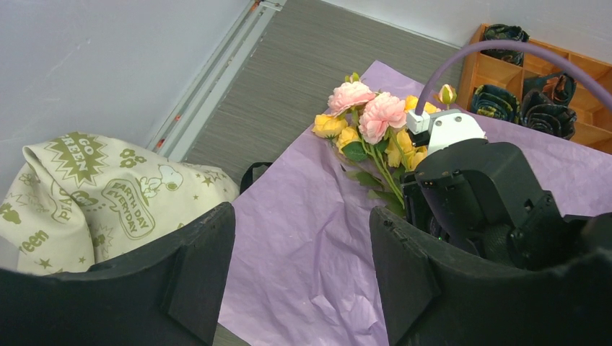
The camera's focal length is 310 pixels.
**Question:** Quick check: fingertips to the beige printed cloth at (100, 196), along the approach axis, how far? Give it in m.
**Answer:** 0.114

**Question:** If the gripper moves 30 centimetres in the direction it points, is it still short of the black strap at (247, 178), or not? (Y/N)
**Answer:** N

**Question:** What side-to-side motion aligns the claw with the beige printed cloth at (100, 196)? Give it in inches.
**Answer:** left 8.6

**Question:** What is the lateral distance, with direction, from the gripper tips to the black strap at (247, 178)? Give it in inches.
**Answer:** left 3.2

